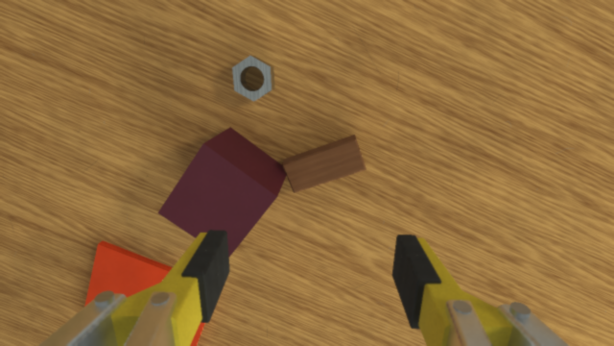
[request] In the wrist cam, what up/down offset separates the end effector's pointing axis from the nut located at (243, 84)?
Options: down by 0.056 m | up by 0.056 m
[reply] up by 0.056 m
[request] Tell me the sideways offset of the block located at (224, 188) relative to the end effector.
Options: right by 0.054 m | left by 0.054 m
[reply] left by 0.054 m
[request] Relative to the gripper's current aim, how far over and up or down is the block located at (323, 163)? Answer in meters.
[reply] Right by 0.008 m and up by 0.002 m
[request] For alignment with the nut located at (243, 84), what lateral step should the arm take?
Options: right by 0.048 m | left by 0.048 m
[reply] left by 0.048 m
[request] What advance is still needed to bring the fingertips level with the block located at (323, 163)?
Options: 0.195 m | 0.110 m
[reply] 0.110 m
